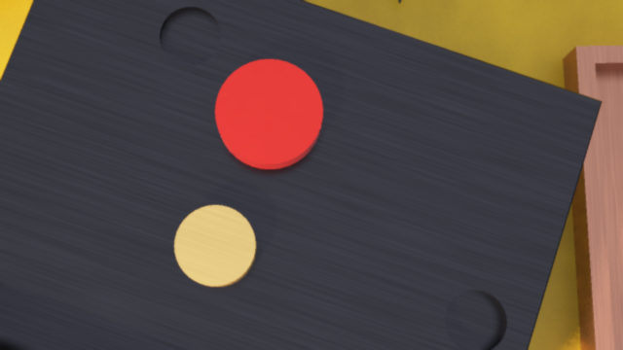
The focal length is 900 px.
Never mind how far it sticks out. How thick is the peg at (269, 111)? 2.9 centimetres.
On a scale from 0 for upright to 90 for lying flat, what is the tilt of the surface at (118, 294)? 90 deg.
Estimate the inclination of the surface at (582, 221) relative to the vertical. 1 deg.
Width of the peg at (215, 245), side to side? 2.2 centimetres.
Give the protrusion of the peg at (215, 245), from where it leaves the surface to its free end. 0.8 centimetres.
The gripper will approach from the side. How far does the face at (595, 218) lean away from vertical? 90 deg.
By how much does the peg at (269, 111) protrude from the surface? 0.9 centimetres.
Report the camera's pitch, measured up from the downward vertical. 9 deg.
